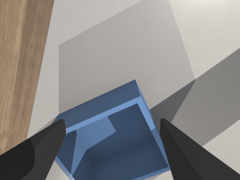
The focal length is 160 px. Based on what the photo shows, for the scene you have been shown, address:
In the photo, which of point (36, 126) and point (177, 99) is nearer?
point (177, 99)

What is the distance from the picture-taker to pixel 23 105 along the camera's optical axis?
1.005 meters

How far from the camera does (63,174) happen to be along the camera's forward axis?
37.1 cm

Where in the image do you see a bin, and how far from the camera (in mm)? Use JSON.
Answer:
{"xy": [112, 138], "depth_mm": 332}

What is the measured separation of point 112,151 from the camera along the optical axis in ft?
1.126

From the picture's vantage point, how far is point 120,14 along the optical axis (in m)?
0.255

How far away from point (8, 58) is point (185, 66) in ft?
3.231

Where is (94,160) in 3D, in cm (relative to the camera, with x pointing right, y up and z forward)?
(-5.8, -15.7, 35.3)

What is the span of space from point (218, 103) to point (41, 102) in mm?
342

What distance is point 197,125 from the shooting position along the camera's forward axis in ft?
1.063

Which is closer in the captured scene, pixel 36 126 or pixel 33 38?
pixel 36 126

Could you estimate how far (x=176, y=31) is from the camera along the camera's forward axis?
263 mm

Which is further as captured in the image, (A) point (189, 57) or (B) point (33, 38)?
(B) point (33, 38)

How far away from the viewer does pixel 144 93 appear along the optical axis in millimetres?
301

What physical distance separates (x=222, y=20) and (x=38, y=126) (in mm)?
388

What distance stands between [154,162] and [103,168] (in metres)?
0.108

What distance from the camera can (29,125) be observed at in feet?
1.068

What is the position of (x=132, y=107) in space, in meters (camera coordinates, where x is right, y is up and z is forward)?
(0.024, -0.034, 0.308)
